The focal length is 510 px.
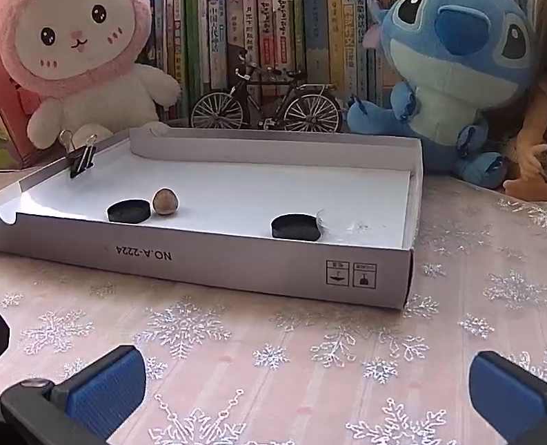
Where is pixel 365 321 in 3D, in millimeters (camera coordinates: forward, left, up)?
(260, -48, -51)

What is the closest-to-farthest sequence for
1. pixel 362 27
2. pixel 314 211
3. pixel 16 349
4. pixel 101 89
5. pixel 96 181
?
pixel 16 349, pixel 314 211, pixel 96 181, pixel 101 89, pixel 362 27

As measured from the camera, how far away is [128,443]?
18.9 cm

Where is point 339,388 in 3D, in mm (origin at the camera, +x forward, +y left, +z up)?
(216, -28, -73)

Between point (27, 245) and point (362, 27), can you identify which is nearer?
point (27, 245)

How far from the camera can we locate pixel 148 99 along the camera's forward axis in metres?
0.551

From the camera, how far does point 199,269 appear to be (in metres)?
0.289

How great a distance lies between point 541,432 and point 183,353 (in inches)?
7.70

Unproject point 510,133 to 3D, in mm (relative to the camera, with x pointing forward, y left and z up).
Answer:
(442, -221, 84)

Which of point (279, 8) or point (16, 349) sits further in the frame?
point (279, 8)

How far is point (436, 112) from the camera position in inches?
17.11

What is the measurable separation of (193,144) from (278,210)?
164 mm

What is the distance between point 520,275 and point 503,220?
0.080 meters

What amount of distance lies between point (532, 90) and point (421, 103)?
10.8 cm

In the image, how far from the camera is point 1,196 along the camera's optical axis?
0.355 m

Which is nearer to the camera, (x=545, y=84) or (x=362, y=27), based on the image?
(x=545, y=84)

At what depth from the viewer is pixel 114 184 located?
455 mm

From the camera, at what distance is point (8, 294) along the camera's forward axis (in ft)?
0.960

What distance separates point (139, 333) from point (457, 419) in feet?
0.522

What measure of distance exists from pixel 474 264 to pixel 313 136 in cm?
21.9

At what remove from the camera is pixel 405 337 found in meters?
0.247

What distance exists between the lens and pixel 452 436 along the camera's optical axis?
18.5cm

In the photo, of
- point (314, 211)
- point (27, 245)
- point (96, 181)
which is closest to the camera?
point (27, 245)
